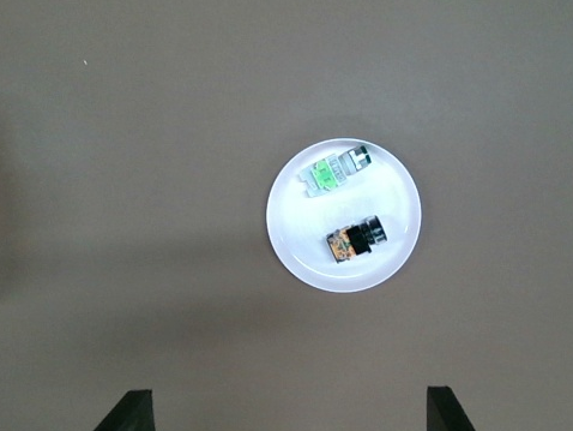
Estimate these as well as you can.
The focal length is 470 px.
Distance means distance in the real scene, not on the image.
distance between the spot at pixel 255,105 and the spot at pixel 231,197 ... 0.11 m
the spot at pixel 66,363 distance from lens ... 0.60 m
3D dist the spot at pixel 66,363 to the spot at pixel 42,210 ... 0.19 m
